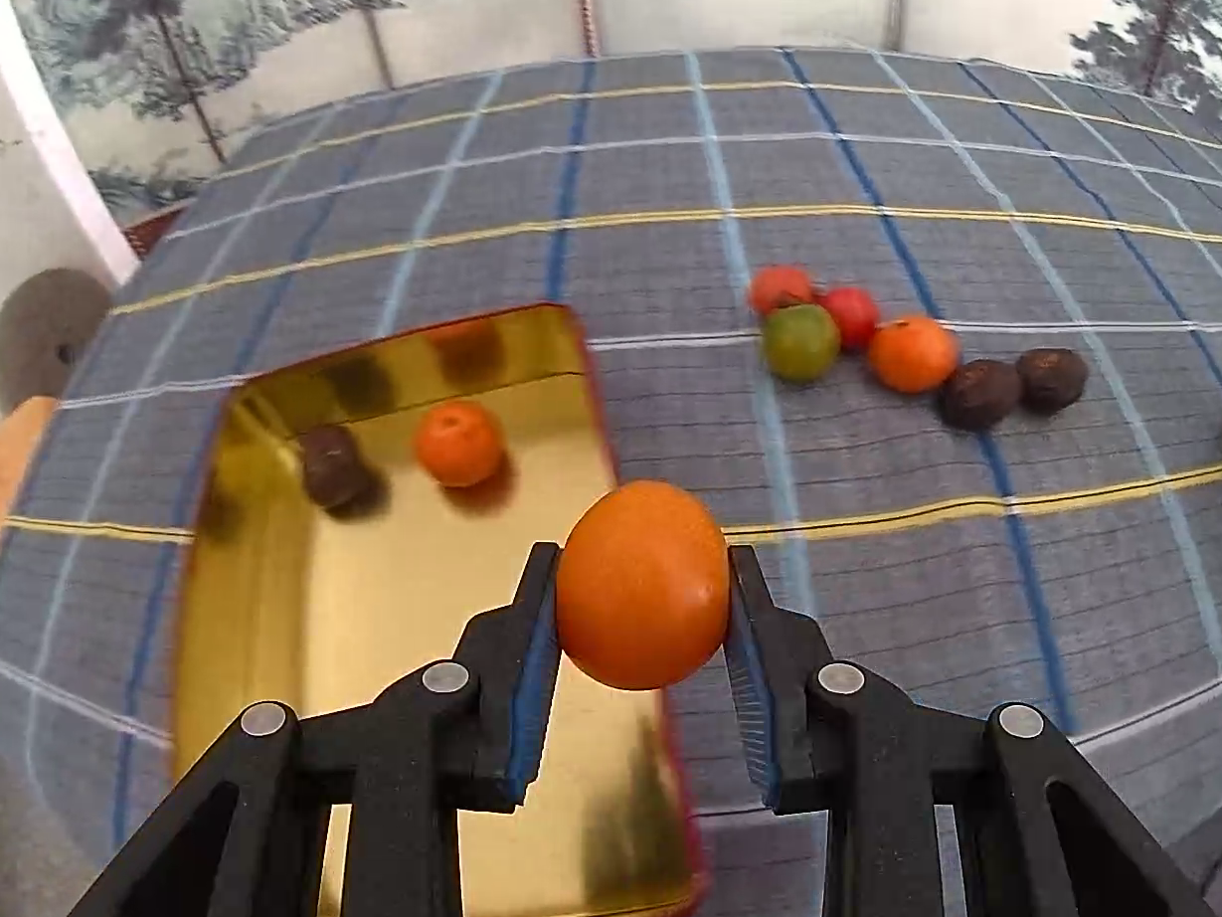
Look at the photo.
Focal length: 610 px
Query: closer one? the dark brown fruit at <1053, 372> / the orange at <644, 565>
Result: The orange, by the look of it.
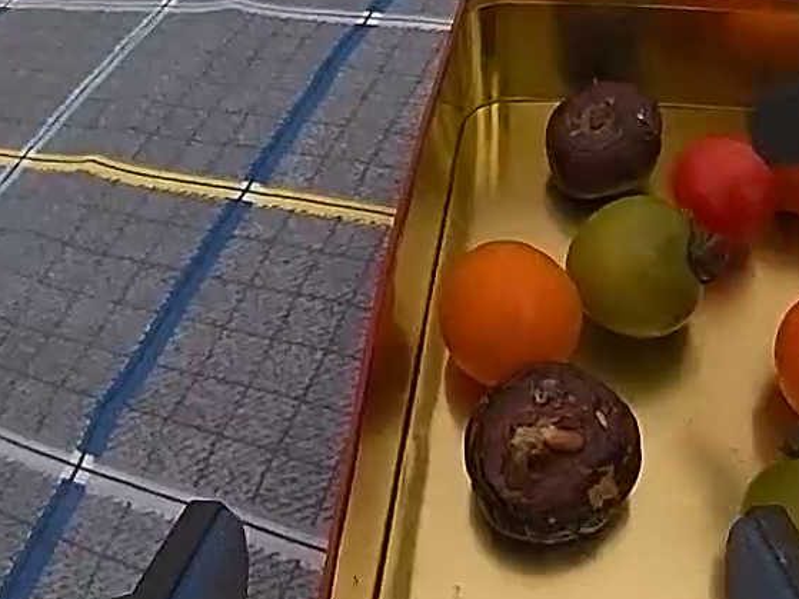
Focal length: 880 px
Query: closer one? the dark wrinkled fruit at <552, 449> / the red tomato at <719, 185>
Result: The dark wrinkled fruit, by the look of it.
